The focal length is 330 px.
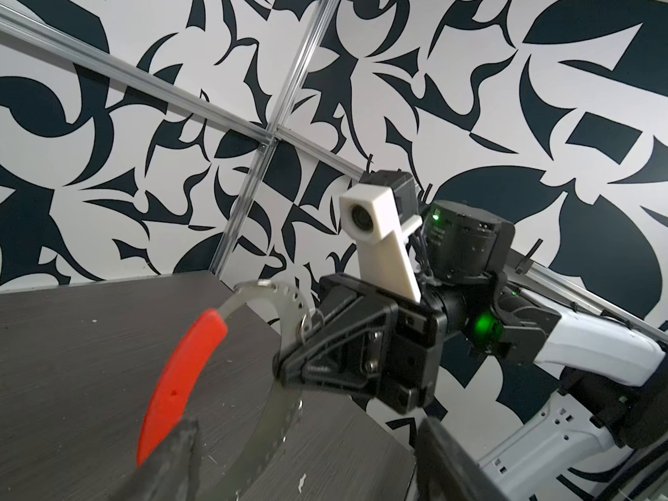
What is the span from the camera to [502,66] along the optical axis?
0.737 m

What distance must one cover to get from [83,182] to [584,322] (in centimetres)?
79.0

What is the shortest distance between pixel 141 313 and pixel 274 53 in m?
0.667

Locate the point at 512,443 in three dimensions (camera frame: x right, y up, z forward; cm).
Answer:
(23.4, -23.9, 46.9)

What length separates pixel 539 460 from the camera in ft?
1.468

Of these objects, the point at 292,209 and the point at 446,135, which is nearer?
the point at 446,135

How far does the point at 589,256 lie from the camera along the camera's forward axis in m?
0.686

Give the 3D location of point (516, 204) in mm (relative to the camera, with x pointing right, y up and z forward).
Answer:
(373, 89, 731)

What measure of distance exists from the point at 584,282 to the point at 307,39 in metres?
0.830

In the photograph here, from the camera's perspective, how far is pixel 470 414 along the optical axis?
30.57 inches

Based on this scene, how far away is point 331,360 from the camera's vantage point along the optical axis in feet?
0.752

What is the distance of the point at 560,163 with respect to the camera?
70.1 centimetres

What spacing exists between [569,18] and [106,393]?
3.421ft

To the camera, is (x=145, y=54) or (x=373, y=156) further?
(x=373, y=156)

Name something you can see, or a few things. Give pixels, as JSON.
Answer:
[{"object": "red sleeve", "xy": [184, 376]}]

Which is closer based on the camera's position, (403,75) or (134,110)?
(134,110)

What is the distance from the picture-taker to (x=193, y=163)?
2.595ft

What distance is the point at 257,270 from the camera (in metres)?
0.995
